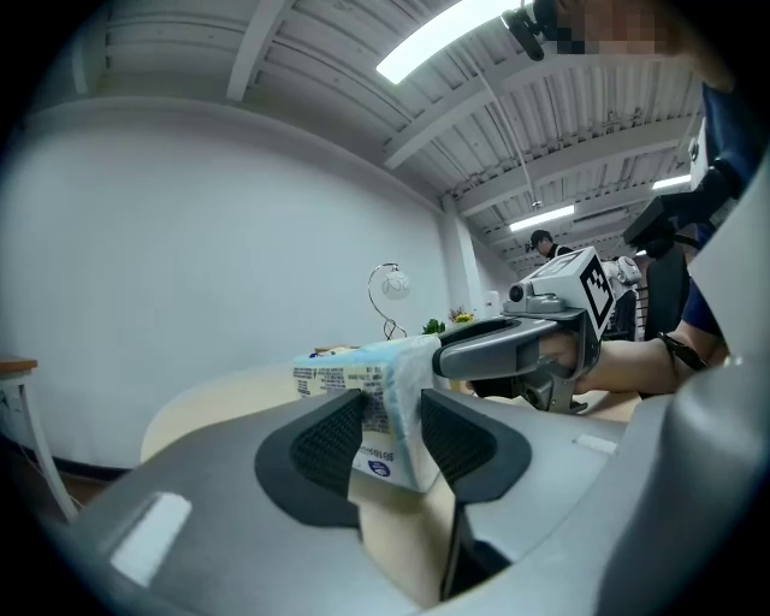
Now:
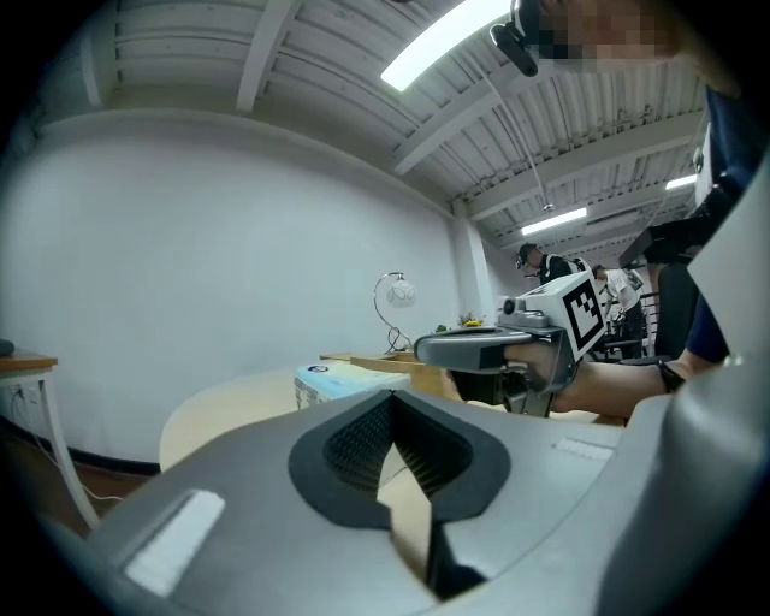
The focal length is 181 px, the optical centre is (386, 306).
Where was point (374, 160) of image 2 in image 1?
[365, 154]
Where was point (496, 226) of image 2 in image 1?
[484, 223]
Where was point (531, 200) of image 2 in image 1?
[519, 197]
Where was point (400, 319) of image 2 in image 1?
[395, 311]
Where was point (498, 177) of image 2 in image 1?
[488, 174]
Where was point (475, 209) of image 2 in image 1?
[465, 206]
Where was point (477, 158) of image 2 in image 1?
[467, 154]
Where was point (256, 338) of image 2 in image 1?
[245, 335]
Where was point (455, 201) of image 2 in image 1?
[445, 197]
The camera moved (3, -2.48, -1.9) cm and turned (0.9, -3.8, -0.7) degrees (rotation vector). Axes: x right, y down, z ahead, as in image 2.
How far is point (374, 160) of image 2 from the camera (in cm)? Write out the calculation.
Match in image 1: (365, 154)
Lens distortion: too large to triangulate
Depth ~ 167.2 cm
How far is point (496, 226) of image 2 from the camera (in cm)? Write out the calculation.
Match in image 1: (484, 223)
Lens distortion: too large to triangulate
Depth ~ 329.6 cm
